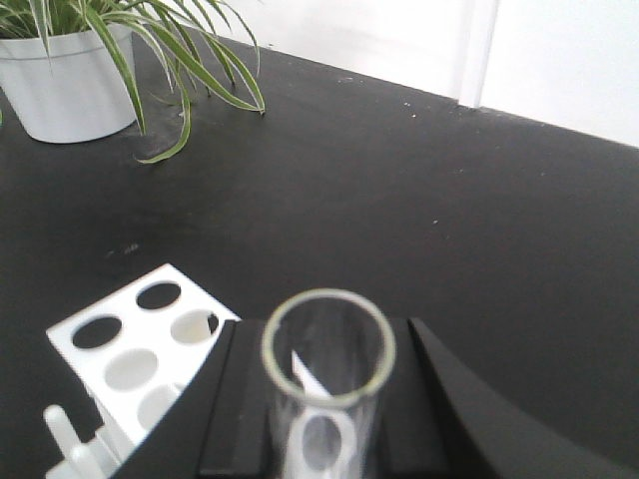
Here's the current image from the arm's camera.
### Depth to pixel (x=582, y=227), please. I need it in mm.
About 466 mm.

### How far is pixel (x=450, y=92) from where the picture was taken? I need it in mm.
About 708 mm.

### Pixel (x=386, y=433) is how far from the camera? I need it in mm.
About 81 mm.

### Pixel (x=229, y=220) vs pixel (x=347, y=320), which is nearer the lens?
Pixel (x=347, y=320).

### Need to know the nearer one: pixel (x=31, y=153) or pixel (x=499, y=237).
Pixel (x=499, y=237).

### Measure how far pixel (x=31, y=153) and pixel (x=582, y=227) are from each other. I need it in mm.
About 615 mm.

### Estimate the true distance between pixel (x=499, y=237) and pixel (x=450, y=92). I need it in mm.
About 323 mm.

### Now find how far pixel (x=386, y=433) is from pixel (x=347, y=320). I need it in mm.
About 23 mm.

